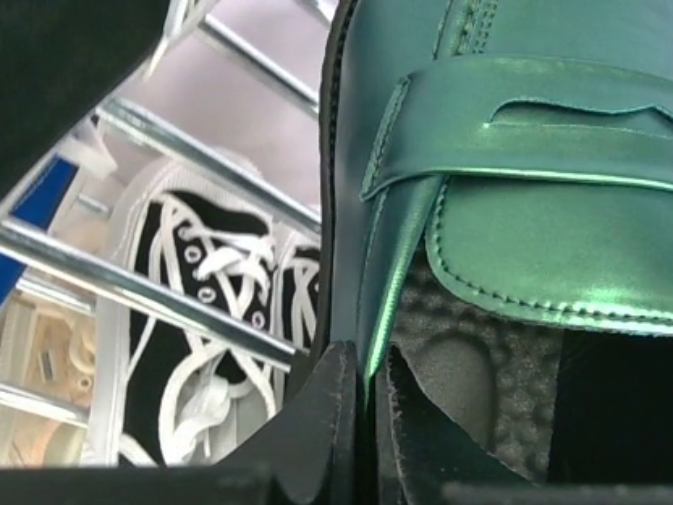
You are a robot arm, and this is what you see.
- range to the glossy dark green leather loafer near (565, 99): 0.125 m.
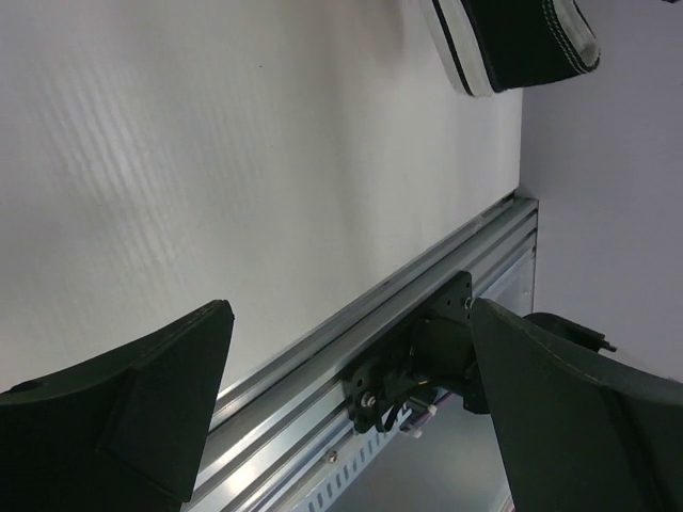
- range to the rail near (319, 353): 0.321 m.
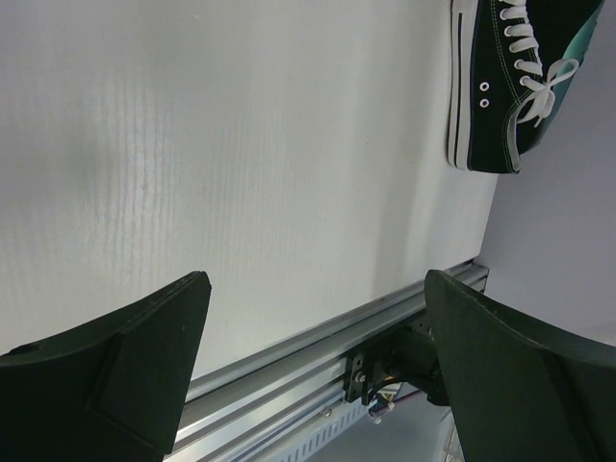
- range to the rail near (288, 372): 0.353 m.
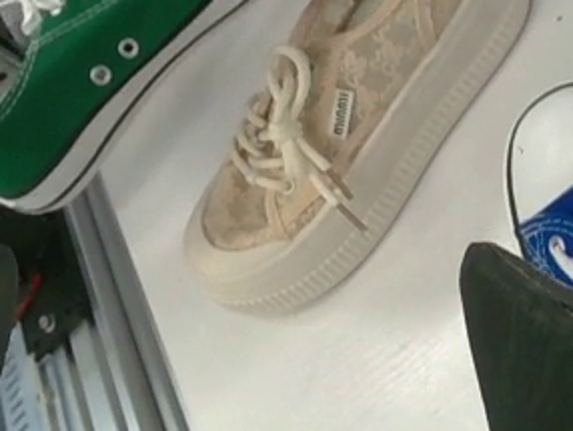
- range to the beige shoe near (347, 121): 0.392 m.
